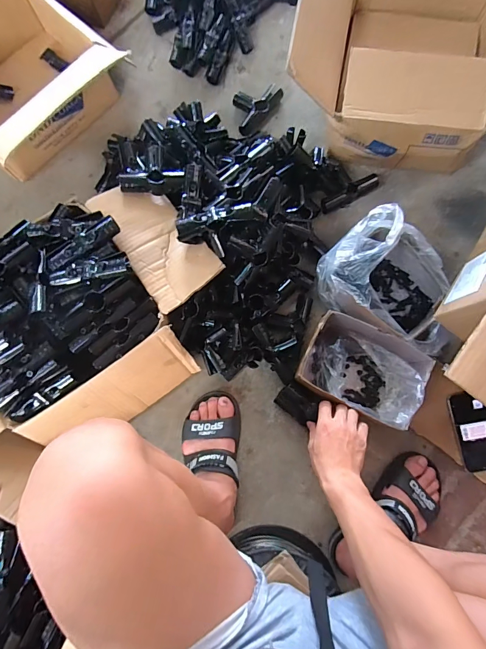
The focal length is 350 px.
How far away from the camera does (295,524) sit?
672mm

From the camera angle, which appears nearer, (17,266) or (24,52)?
(17,266)

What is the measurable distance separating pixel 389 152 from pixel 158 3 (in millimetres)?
689

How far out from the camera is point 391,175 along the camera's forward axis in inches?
32.01

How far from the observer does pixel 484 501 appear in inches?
26.38

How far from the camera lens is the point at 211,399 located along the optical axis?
687 mm

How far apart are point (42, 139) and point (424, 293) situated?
2.877 ft

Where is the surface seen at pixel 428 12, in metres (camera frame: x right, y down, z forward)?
(0.409, -0.687, 0.779)

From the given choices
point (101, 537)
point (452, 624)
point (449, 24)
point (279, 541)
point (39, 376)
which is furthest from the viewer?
point (449, 24)

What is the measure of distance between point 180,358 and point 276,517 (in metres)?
0.355

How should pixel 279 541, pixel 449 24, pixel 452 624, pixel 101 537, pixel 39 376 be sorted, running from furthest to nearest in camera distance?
pixel 449 24, pixel 279 541, pixel 39 376, pixel 452 624, pixel 101 537

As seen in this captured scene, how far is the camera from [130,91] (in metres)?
0.854

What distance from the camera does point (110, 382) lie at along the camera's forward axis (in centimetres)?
60.7

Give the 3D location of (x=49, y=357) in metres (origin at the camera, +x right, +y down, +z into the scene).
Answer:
(-0.316, 0.053, 0.578)

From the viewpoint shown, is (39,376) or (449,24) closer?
(39,376)

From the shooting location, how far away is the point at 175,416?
27.93 inches

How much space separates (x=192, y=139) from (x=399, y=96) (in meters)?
0.409

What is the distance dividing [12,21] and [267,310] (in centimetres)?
87.3

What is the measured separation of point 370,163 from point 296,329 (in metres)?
0.408

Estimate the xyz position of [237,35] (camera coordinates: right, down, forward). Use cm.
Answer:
(-1.3, -69.7, 85.4)

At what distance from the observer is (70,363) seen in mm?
585

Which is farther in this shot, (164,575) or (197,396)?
(197,396)

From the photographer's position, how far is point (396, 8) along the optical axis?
2.579ft
